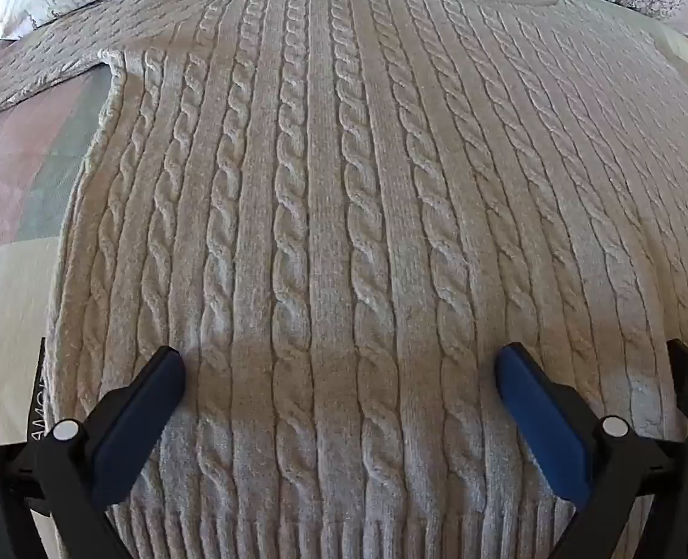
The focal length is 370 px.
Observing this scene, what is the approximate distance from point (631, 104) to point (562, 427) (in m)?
0.23

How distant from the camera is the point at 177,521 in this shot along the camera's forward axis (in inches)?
3.41

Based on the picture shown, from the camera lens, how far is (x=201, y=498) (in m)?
0.09

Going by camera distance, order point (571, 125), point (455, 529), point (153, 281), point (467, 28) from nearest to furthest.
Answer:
1. point (455, 529)
2. point (153, 281)
3. point (571, 125)
4. point (467, 28)

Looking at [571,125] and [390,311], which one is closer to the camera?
[390,311]

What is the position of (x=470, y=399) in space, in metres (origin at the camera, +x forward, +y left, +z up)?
(0.103, -0.038, -0.036)

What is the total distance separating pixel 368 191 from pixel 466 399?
7.8cm

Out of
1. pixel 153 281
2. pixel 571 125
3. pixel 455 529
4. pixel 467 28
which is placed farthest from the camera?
pixel 467 28

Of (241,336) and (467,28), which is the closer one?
(241,336)

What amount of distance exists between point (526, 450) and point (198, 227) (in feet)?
0.44

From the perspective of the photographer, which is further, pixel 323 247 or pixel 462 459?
pixel 323 247

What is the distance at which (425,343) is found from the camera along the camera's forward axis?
4.21 inches

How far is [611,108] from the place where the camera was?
0.543ft

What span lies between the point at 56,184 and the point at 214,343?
0.445 feet

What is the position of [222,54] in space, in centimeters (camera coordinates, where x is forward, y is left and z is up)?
(17.1, 6.7, 12.3)

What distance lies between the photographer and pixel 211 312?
0.11 metres

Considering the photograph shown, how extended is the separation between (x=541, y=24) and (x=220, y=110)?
251 mm

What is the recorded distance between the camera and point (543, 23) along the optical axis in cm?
21.1

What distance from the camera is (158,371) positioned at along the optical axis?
3.60 inches

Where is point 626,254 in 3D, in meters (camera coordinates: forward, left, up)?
(0.118, -0.113, 0.008)

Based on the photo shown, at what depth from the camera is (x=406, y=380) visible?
0.340 feet

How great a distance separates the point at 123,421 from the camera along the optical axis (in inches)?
2.79

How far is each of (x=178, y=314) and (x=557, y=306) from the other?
0.13 meters
